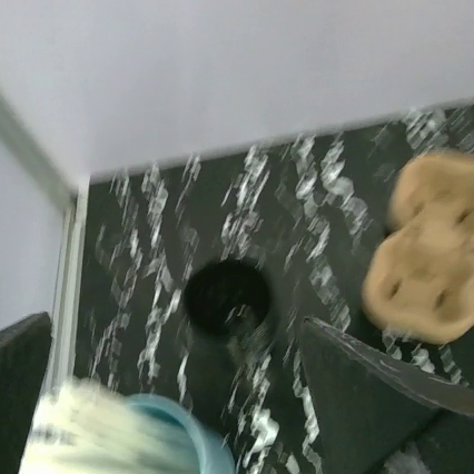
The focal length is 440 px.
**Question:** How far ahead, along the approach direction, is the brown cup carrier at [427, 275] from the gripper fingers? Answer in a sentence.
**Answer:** Along the gripper's pointing direction, the brown cup carrier at [427, 275] lies ahead of the fingertips by 22.5 centimeters.

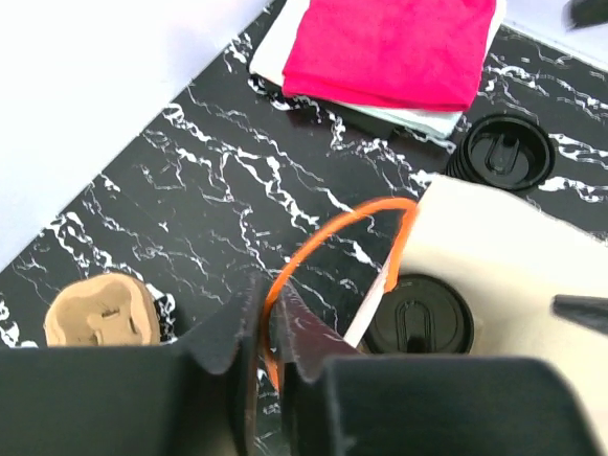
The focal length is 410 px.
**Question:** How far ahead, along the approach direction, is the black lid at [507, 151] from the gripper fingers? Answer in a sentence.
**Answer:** Along the gripper's pointing direction, the black lid at [507, 151] lies ahead of the fingertips by 26.3 centimeters.

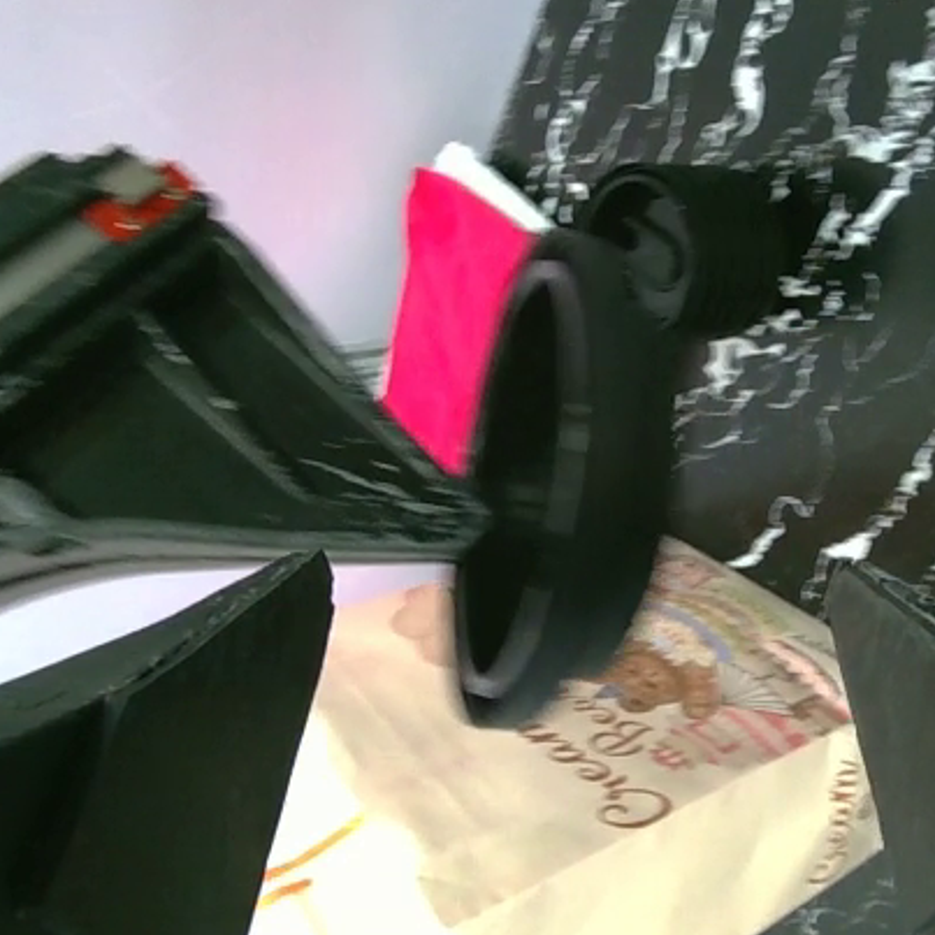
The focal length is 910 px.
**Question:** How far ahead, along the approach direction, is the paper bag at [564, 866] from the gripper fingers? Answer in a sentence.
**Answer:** Along the gripper's pointing direction, the paper bag at [564, 866] lies ahead of the fingertips by 1.6 centimeters.

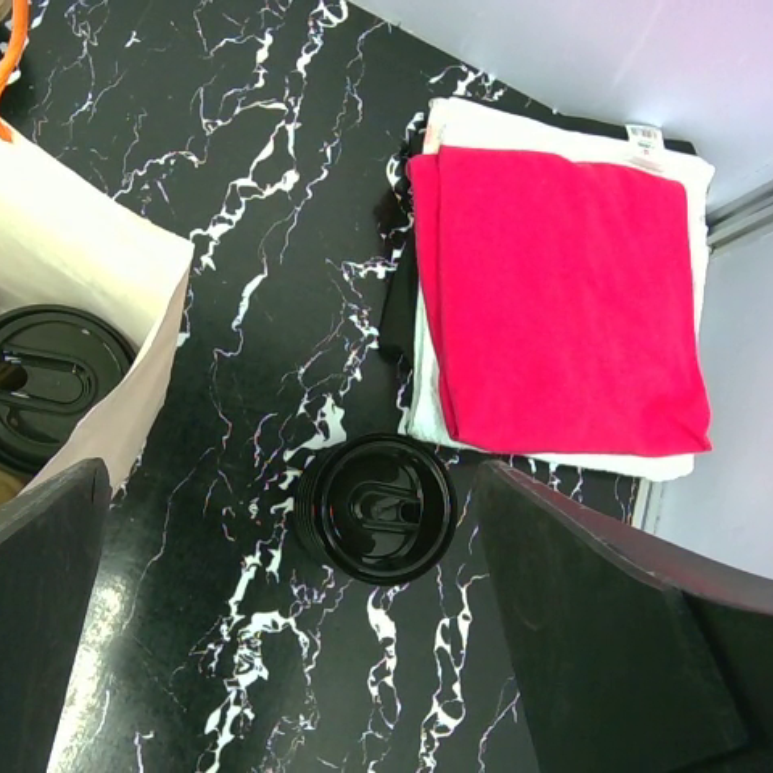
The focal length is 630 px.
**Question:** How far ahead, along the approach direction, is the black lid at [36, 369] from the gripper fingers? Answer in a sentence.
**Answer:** Along the gripper's pointing direction, the black lid at [36, 369] lies ahead of the fingertips by 11.8 centimeters.

